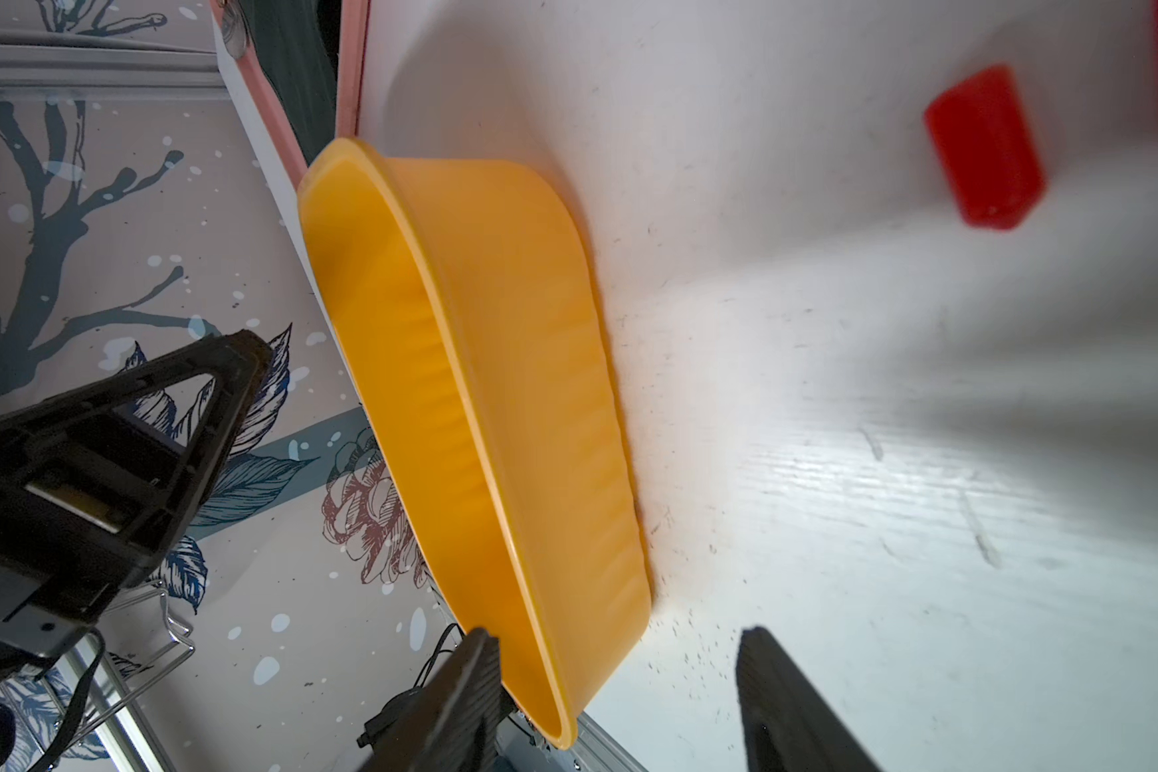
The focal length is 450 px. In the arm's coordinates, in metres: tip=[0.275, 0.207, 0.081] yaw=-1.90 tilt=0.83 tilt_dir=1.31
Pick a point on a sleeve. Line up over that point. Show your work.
Sleeve: at (984, 149)
Where the gripper would land: (788, 489)
Offset right in the picture ~ 0.022 m
Offset up in the picture ~ 0.088 m
Picture right, in the arm's axes = (cos(yaw), sin(yaw)) = (cos(-1.90), sin(-1.90)) = (-0.323, -0.946)
Picture up, in the arm's axes = (-sin(yaw), cos(yaw)) = (0.946, -0.323)
Move = offset right * picture right + offset up * picture up = 0.022 * (-0.323, -0.946) + 0.088 * (0.946, -0.323) = (0.076, -0.049) m
New position = tip + move = (0.275, 0.207) + (0.076, -0.049) = (0.351, 0.158) m
Distance to move = sqrt(0.076**2 + (-0.049)**2) = 0.090 m
Lined up to begin with (within 0.02 m)? 0.090 >= 0.02, so no
